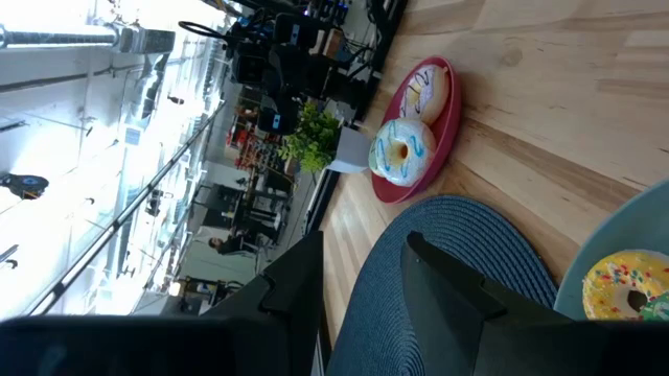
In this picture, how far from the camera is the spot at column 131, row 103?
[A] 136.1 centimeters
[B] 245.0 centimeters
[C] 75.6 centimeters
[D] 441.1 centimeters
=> D
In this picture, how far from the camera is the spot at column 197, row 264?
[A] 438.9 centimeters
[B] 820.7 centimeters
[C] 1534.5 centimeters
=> A
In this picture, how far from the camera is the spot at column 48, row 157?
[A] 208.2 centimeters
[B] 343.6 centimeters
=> B
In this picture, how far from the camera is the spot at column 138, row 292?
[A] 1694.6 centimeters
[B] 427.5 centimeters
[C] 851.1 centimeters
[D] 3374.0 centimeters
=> B
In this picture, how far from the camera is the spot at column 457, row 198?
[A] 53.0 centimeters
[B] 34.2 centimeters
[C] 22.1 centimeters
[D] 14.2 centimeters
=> B
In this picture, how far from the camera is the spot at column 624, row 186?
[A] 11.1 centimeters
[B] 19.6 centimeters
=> B
